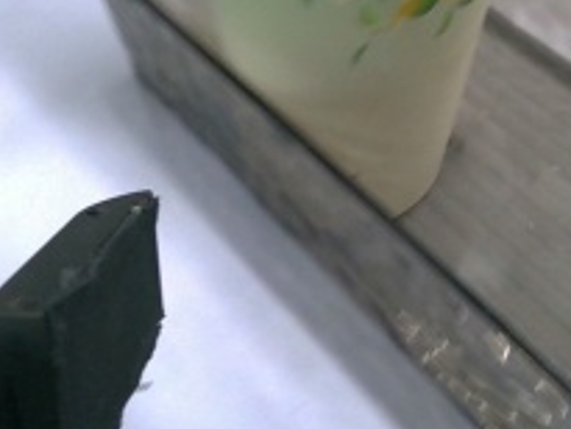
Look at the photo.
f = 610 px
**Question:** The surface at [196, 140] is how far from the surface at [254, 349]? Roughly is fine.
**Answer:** roughly 92 mm

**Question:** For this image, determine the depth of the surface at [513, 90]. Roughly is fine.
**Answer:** roughly 255 mm

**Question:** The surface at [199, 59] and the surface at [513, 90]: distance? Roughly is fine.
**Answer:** roughly 145 mm

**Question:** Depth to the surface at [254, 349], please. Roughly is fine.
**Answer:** roughly 212 mm

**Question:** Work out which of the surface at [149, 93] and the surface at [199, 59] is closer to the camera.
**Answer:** the surface at [199, 59]

